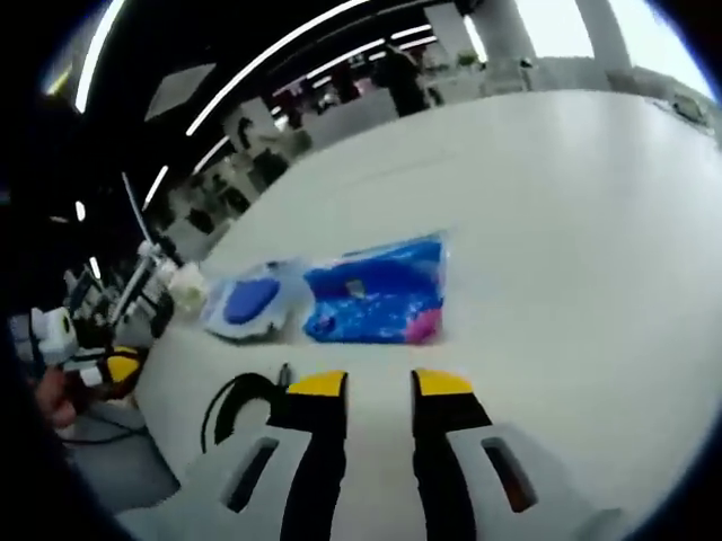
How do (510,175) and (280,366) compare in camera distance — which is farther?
(510,175)

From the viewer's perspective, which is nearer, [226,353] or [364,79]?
[226,353]

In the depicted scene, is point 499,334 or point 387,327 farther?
point 387,327

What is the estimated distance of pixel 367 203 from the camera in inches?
14.34

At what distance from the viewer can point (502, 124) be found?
0.408 metres

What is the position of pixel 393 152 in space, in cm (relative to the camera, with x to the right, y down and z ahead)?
(4.5, -25.8, 51.2)

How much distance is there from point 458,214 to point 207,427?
37.4cm

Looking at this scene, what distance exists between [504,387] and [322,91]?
12.558ft

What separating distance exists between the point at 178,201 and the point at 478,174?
513.6 cm

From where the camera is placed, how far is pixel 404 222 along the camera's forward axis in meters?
0.284

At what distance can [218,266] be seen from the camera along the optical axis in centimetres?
49.8

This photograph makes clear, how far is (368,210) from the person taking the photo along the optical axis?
0.346 meters

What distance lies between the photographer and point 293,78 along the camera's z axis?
2.799 m

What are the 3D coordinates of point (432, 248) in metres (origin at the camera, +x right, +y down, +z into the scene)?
(0.044, -0.012, 0.175)

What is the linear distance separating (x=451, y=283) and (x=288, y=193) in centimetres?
60.1

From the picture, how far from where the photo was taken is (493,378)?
0.122m

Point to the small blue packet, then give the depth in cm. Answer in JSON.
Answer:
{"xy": [379, 299], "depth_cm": 20.1}

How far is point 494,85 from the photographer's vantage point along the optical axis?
2063 mm
